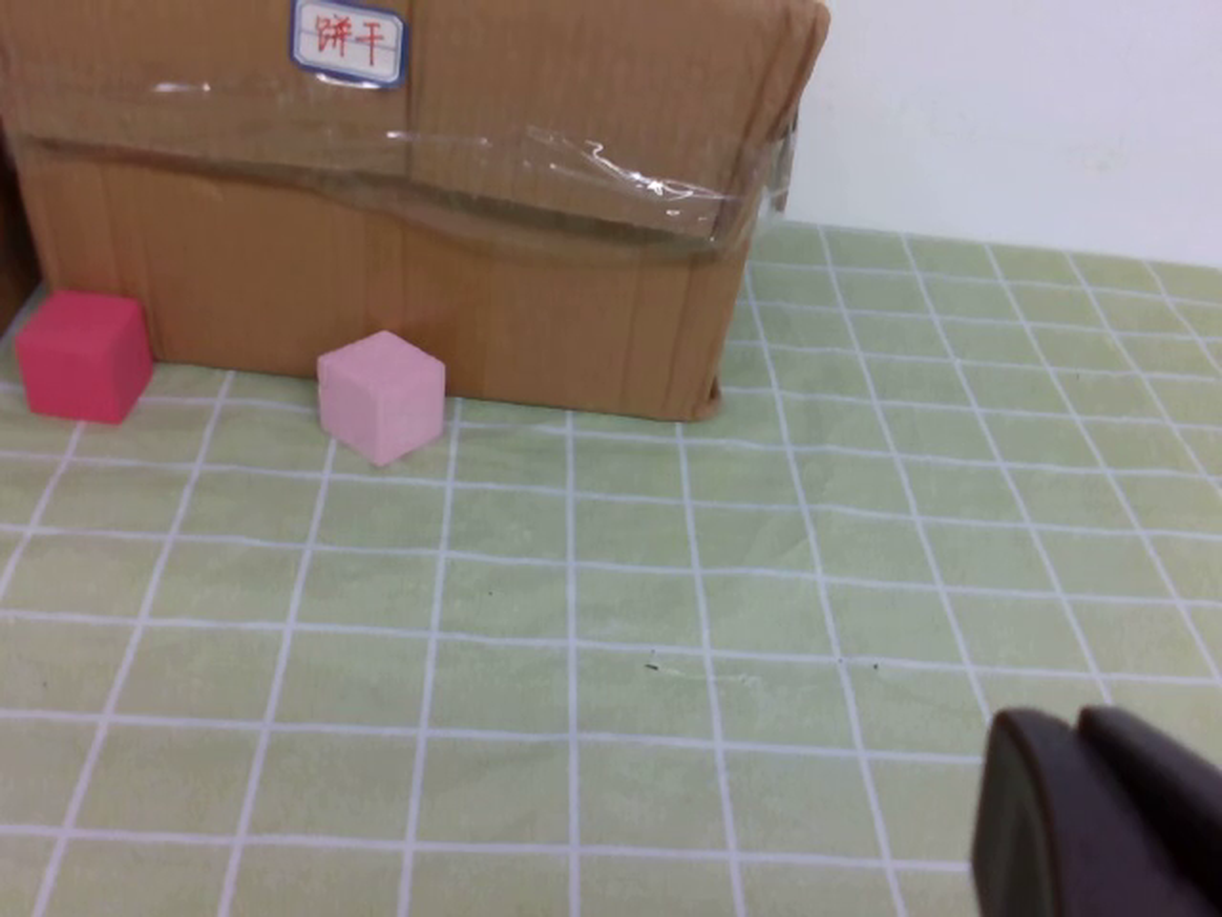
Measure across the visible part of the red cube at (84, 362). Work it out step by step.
Actual size ≈ 5.1 cm
Endpoints: (84, 293), (84, 419)
Apparent size = 419 − 293 = 126 px
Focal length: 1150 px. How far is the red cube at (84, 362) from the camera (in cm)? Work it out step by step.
Depth = focal length × actual size ÷ apparent size = 1150 × 5.1 ÷ 126 = 46.5 cm
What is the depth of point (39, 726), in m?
0.365
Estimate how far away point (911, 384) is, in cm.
59.3
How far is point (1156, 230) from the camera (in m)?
0.738
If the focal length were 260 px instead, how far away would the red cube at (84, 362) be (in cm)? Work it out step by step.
Depth = focal length × actual size ÷ apparent size = 260 × 5.1 ÷ 126 = 10.5 cm
